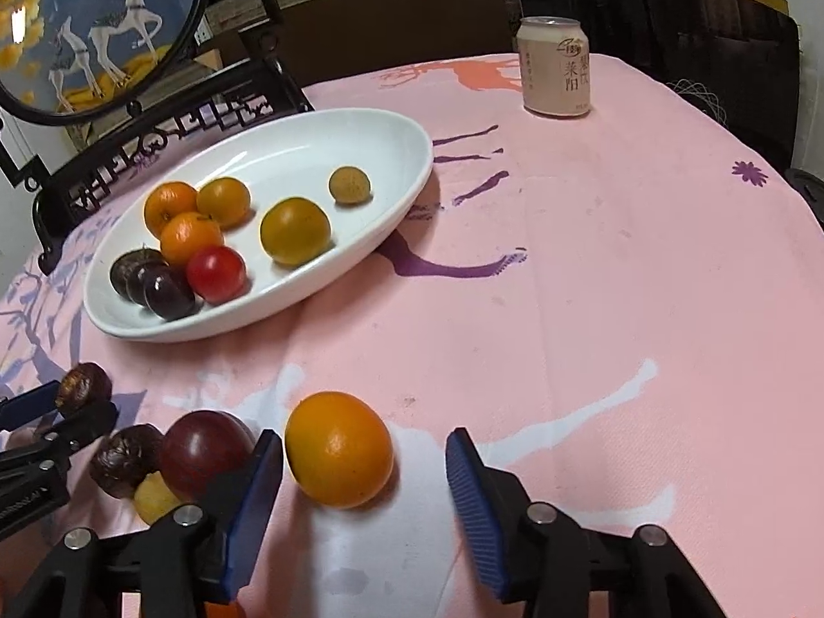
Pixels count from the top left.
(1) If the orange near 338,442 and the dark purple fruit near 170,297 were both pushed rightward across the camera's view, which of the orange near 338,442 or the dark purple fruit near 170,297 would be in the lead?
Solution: The orange
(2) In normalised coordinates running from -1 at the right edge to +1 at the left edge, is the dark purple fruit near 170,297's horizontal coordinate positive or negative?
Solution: Positive
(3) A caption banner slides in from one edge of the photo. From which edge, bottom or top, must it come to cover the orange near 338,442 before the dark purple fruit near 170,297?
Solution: Bottom
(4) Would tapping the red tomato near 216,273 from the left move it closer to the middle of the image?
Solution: Yes
